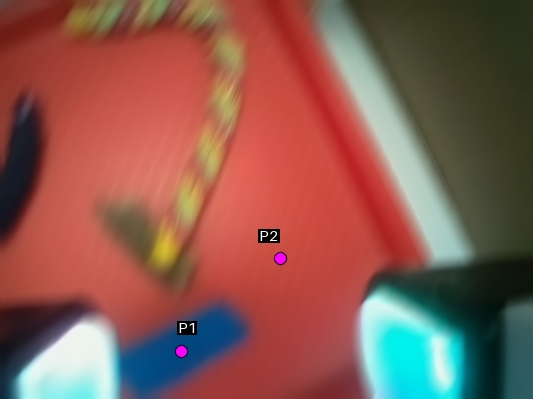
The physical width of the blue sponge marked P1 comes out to 3.0 cm.
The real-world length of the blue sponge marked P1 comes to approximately 7.5 cm.
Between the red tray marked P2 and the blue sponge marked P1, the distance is 8.0 cm.
